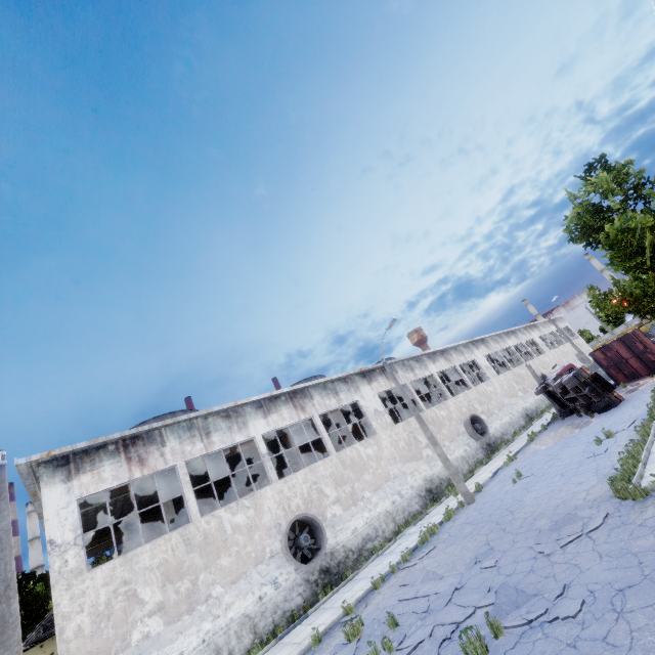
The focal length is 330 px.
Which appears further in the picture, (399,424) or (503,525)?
(399,424)

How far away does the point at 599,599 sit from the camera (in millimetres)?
5977

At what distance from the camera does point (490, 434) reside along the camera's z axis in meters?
28.3

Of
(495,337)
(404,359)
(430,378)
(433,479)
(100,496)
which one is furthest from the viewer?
(495,337)

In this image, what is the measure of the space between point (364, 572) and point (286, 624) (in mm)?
3949

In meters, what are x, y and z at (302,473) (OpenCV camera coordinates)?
(-1.38, 8.02, 18.00)

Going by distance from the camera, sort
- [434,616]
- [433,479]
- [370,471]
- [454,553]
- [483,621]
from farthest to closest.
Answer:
[433,479], [370,471], [454,553], [434,616], [483,621]

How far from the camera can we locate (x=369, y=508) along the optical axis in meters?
18.7

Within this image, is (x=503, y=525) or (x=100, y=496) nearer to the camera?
(x=503, y=525)

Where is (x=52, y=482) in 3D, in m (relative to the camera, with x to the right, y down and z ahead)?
(-10.78, 6.08, 12.84)

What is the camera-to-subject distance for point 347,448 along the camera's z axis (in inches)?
802

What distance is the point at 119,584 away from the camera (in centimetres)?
1205

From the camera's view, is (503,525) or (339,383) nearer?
(503,525)

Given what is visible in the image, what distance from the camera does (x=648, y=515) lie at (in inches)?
299

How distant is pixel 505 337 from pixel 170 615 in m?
42.5

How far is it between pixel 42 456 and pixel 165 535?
18.8 ft

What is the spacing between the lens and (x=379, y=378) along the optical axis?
2573cm

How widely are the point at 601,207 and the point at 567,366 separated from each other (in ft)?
58.4

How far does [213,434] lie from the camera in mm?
16938

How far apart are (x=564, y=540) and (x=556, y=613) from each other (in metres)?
2.98

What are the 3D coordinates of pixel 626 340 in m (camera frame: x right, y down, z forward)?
(21.29, 0.91, 23.30)

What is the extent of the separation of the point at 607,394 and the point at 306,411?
18508 millimetres

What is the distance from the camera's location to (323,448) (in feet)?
106
